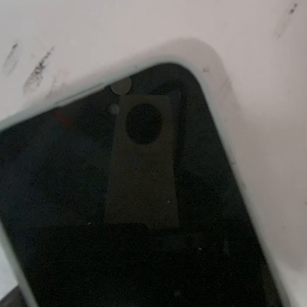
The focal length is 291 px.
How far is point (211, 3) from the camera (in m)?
0.096
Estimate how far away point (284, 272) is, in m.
0.100
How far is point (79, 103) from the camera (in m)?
0.091
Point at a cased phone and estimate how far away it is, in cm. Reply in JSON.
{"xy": [140, 216], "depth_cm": 9.3}
